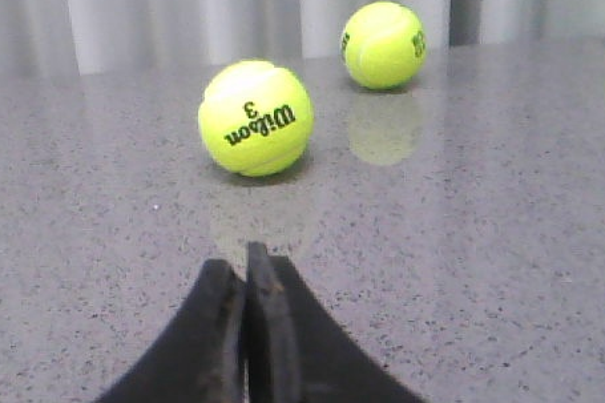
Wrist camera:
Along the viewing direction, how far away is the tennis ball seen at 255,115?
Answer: The depth is 365 mm.
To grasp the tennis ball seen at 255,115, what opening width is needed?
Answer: I'd estimate 65 mm.
